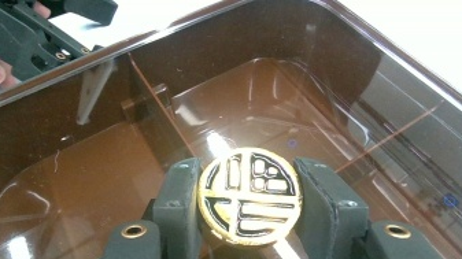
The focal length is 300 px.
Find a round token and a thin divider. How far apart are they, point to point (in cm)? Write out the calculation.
Round token: at (248, 199), depth ≈ 9.2 cm
Thin divider: at (159, 111), depth ≈ 17.3 cm
Gap across the image ≈ 6.1 cm
Depth gap = 17.3 − 9.2 = 8.1 cm
Straight-line distance = √(gap across the image² + depth gap²) = √(6.1² + 8.1²) = 10.1 cm
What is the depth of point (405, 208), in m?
0.177
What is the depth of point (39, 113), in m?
0.173
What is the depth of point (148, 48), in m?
0.180
